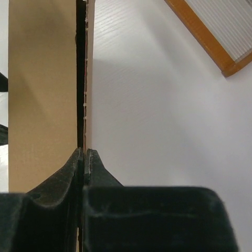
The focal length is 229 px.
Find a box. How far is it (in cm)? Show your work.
Pixel: (39, 89)
Edge pixels: (9, 95), (86, 95)
Apparent size = 86 − 9 = 77 px
Real size ≈ 6.4 cm
Distance = focal length × real size / apparent size = 229 × 6.4 / 77 = 19.0 cm
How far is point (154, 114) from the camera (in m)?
0.369
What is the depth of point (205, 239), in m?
0.029
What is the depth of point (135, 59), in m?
0.371
